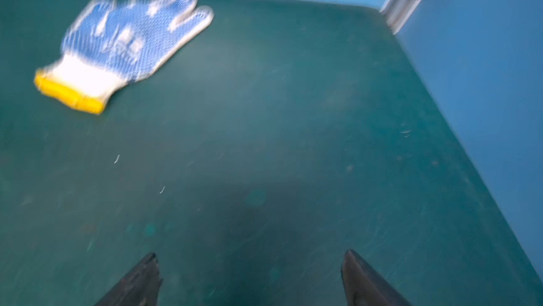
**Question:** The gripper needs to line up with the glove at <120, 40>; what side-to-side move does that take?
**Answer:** That's 14.7 cm left.

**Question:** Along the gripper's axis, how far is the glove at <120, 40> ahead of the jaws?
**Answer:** The glove at <120, 40>: 20.7 cm.

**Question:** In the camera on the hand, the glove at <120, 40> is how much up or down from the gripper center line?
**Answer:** Approximately 8.1 cm up.

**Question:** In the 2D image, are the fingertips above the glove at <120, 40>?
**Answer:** No.

